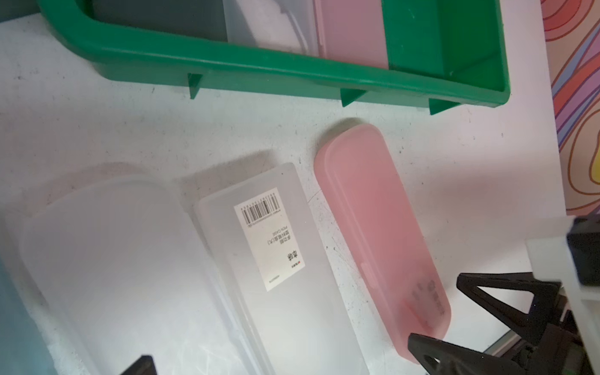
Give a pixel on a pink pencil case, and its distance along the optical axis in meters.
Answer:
[379, 233], 0.248 meters

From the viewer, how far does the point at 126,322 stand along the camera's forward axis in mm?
154

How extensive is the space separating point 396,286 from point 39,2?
0.271 meters

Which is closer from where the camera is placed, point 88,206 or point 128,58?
point 128,58

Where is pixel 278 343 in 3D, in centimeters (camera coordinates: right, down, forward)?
(-1.4, 9.6, 18.0)

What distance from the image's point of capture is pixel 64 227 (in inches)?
5.70

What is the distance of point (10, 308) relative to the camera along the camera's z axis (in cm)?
12.4

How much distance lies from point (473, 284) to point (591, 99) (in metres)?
0.498

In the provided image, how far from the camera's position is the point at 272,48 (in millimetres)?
205

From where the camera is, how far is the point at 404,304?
9.96 inches

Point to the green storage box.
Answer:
(282, 69)

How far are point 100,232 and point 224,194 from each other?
69 millimetres

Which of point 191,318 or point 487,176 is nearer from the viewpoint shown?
point 191,318

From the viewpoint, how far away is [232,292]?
0.581 ft

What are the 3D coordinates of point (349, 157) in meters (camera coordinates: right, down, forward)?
(0.041, -0.022, 0.242)

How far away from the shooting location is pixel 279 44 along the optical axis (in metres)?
0.208

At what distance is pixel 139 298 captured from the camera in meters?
0.158

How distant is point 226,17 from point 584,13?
685mm

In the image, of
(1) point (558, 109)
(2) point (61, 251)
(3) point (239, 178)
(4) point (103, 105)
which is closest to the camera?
(2) point (61, 251)
